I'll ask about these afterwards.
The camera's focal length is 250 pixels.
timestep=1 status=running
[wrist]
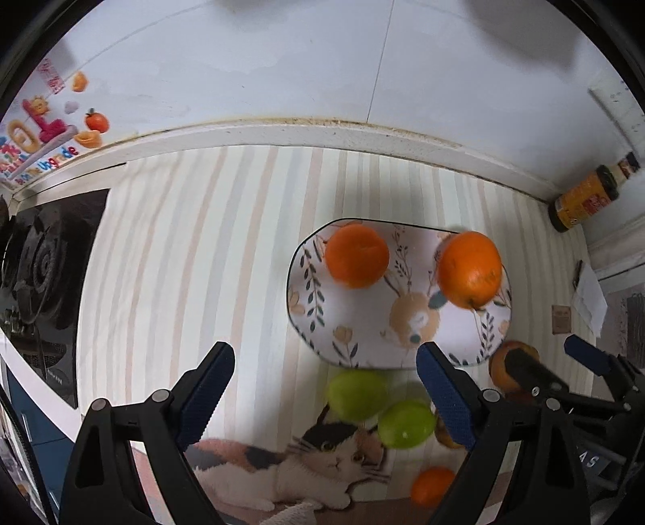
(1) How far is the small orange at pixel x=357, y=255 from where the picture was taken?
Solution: 23 centimetres
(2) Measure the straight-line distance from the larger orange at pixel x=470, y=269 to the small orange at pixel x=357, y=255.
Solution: 11 centimetres
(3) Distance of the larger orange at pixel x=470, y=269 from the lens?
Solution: 21 centimetres
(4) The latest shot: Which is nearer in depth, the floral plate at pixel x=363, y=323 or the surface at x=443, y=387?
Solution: the surface at x=443, y=387
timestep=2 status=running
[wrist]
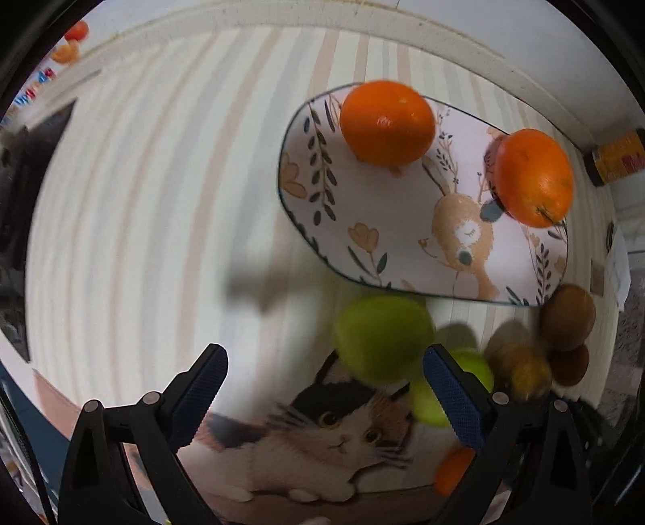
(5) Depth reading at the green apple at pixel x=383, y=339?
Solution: 12 centimetres
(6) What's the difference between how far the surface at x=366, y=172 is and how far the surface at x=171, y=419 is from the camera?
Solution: 11 centimetres
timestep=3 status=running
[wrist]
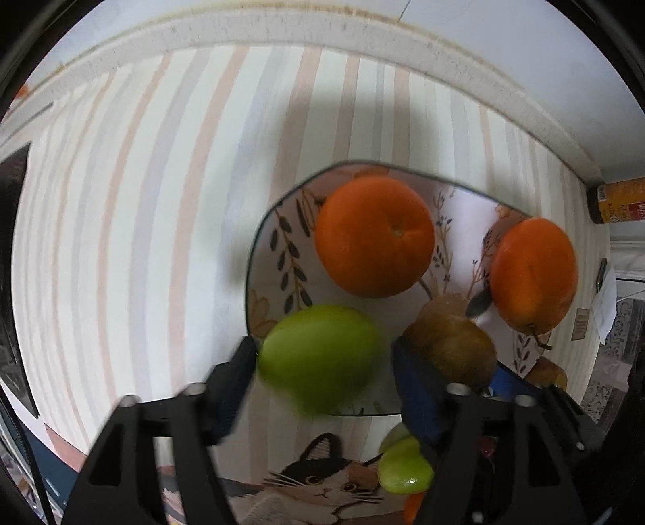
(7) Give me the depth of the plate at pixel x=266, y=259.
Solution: 13 centimetres
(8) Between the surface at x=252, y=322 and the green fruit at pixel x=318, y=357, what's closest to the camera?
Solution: the green fruit at pixel x=318, y=357
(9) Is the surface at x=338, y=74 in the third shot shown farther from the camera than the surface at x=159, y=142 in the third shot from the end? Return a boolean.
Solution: false
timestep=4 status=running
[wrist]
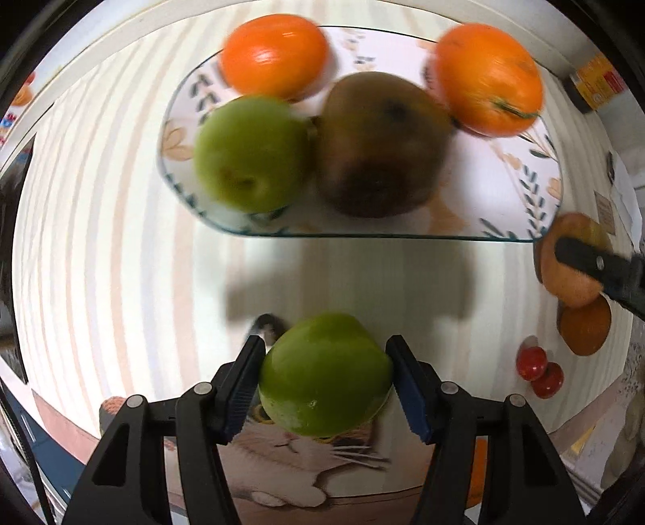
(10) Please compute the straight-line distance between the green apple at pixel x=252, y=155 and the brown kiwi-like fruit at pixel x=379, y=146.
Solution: 4 centimetres
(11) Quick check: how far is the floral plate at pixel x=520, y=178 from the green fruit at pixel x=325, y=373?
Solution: 18 centimetres
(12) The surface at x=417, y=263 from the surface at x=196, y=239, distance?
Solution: 13 centimetres
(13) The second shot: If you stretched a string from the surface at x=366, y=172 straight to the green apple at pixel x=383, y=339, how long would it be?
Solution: 11 centimetres
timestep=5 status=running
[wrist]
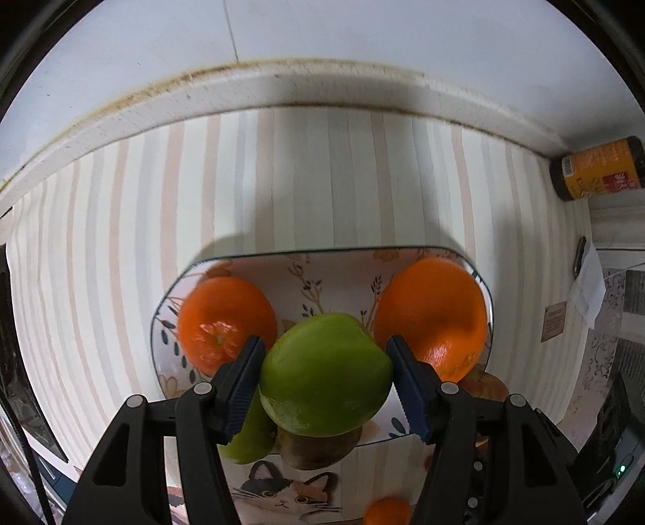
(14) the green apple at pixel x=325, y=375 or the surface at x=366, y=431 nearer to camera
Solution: the green apple at pixel x=325, y=375
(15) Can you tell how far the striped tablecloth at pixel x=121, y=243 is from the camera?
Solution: 16 centimetres
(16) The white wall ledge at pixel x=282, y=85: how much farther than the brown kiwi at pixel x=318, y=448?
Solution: 3 centimetres
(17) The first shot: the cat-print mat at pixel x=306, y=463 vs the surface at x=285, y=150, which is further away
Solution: the surface at x=285, y=150
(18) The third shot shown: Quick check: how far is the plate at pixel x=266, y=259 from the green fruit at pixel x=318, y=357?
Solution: 7 centimetres
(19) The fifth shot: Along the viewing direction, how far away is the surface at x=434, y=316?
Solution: 12 centimetres
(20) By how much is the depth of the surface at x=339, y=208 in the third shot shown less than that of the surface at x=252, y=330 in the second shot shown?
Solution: 5 centimetres
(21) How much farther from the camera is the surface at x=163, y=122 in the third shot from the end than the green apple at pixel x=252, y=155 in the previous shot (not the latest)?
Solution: 6 centimetres
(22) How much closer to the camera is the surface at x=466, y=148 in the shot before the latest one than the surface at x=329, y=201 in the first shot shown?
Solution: 17 centimetres
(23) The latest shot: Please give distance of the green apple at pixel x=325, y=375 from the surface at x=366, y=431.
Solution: 14 centimetres
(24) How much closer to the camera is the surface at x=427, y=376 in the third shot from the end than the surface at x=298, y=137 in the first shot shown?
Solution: 22 centimetres
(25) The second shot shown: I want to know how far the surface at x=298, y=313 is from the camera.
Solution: 17 centimetres
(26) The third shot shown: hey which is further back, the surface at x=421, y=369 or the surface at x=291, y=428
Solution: the surface at x=291, y=428
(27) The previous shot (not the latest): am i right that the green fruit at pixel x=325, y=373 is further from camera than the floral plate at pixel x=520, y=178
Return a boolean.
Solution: false
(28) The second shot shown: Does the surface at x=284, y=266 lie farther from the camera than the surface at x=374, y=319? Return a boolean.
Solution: true
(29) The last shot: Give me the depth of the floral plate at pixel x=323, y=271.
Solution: 17 centimetres
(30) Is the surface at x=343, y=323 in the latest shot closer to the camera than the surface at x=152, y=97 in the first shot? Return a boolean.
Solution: true
